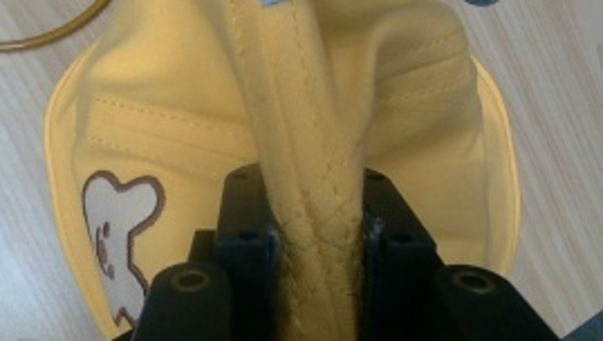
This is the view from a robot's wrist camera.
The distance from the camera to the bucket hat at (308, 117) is 9cm.
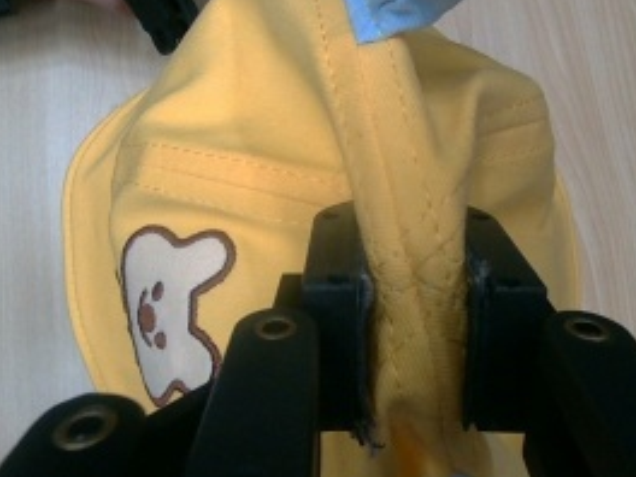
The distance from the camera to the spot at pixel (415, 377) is 8cm.
